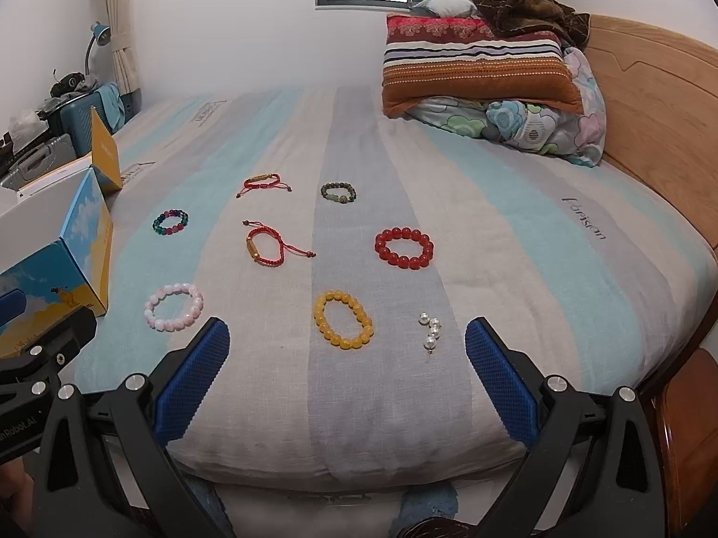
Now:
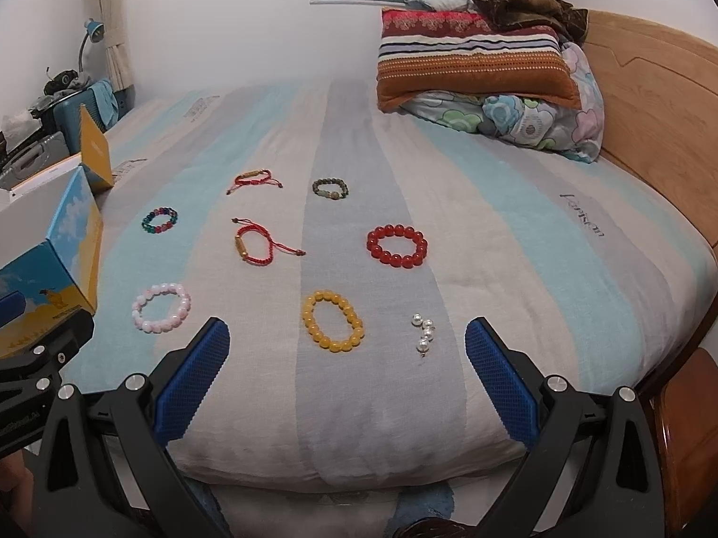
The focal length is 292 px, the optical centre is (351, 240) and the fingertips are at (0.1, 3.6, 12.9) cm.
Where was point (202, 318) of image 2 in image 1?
[204, 318]
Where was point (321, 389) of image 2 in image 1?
[332, 385]
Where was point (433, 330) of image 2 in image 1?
[439, 328]
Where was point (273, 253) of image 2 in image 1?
[284, 255]
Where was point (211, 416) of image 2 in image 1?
[219, 413]
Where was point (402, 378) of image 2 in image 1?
[410, 375]
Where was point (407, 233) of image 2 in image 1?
[414, 236]
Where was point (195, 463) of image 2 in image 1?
[206, 459]
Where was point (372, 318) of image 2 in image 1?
[381, 316]
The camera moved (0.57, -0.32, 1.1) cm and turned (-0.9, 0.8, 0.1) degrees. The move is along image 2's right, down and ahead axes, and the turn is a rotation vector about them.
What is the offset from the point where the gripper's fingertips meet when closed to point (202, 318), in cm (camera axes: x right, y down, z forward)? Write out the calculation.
In image 1: (204, 318)
Lens distortion: too large to triangulate
Depth by eye ~ 26.2 cm
Right of the camera ~ -15.1 cm
Down from the camera ~ 8.0 cm
From the fingertips = (right, down, depth) - fingertips = (-15.1, 8.0, 26.2) - (0.1, 3.6, 12.9) = (-15.2, 4.4, 13.3) cm
Between the fingers? no
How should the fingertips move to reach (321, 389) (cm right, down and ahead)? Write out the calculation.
In image 1: (332, 385)
Lens distortion: too large to triangulate
Depth by eye ~ 21.8 cm
Right of the camera ~ -2.4 cm
Down from the camera ~ 12.4 cm
From the fingertips = (right, down, depth) - fingertips = (-2.4, 12.4, 21.8) - (0.1, 3.6, 12.9) = (-2.5, 8.8, 8.9) cm
Between the fingers? no
